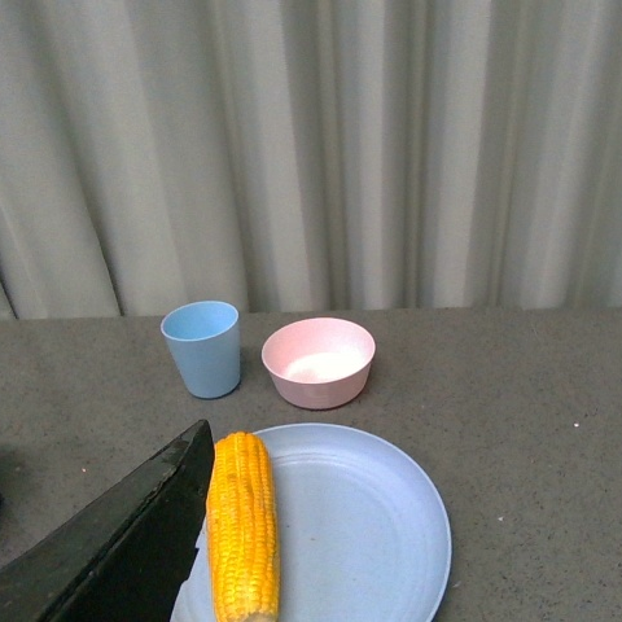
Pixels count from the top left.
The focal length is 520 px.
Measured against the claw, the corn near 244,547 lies left.
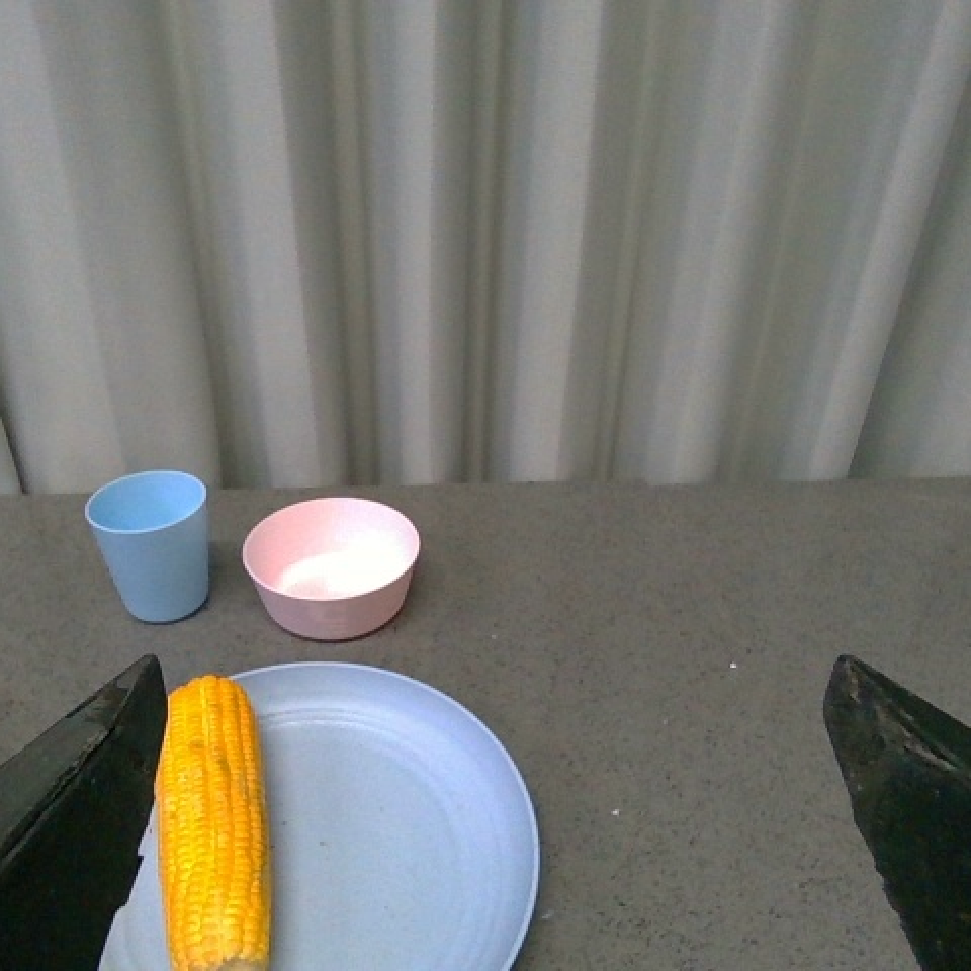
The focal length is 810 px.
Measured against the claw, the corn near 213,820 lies left.
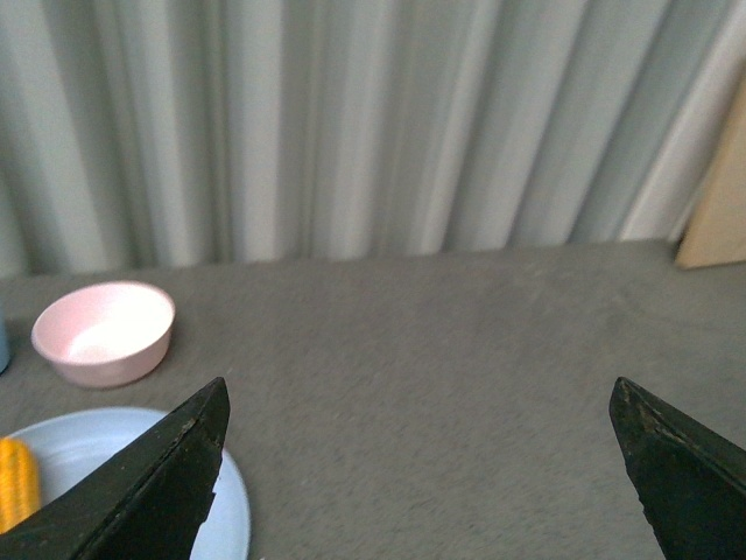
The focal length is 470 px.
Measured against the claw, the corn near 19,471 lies left.
